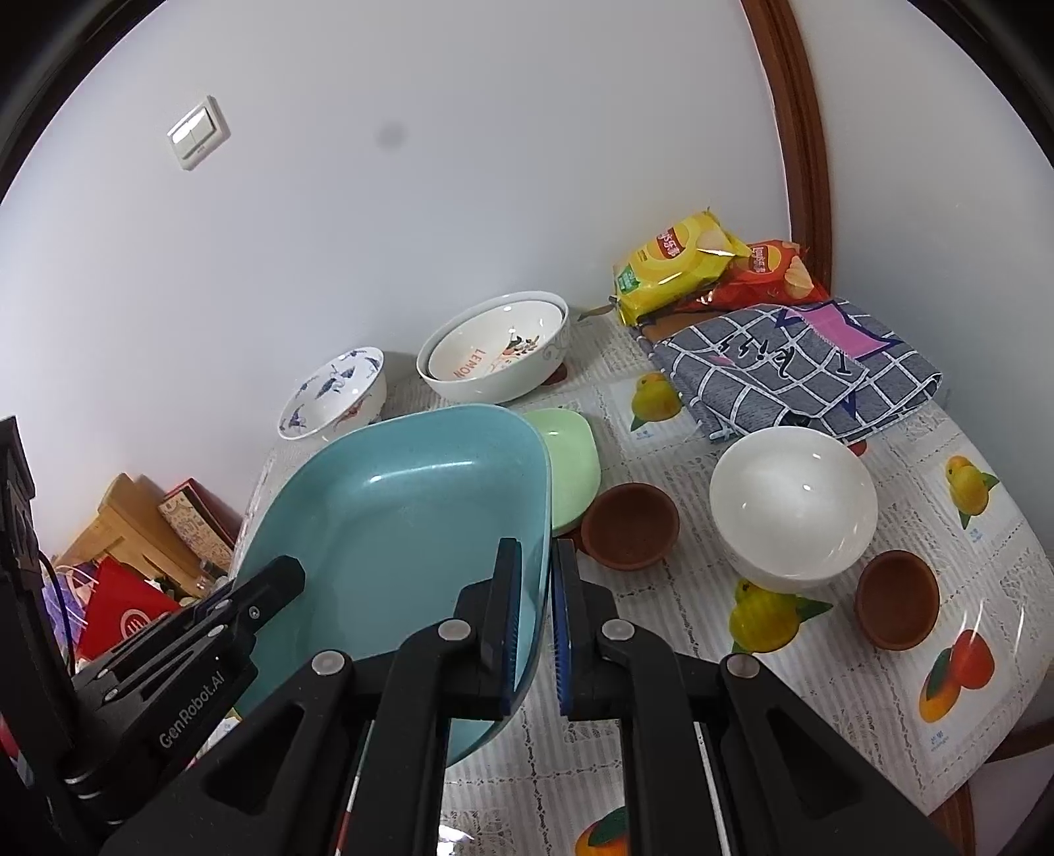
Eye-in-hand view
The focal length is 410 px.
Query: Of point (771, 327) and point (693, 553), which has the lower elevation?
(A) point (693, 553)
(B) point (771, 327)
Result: (A) point (693, 553)
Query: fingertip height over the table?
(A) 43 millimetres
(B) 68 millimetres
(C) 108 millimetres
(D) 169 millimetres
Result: (D) 169 millimetres
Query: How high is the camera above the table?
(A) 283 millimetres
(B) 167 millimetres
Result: (A) 283 millimetres
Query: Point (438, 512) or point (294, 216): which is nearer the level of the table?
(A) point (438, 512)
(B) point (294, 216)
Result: (A) point (438, 512)
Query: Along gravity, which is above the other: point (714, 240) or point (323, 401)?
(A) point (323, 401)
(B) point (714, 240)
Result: (B) point (714, 240)
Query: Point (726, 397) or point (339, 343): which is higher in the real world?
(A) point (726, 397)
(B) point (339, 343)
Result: (B) point (339, 343)
